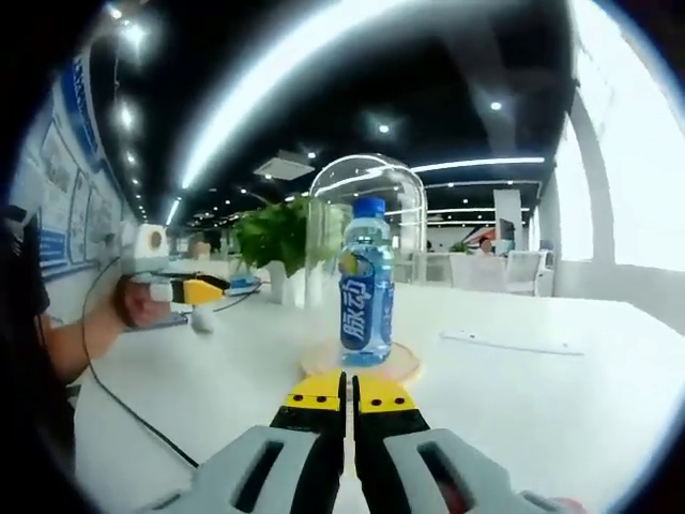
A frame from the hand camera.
### closest to cam between pixel [428, 99] and pixel [177, 318]?
pixel [177, 318]

### Give the pixel coordinates of a blue Mizone bottle.
[365, 284]

### farther from camera: pixel [392, 102] or pixel [431, 390]?
pixel [392, 102]

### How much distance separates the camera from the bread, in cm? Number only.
not in frame

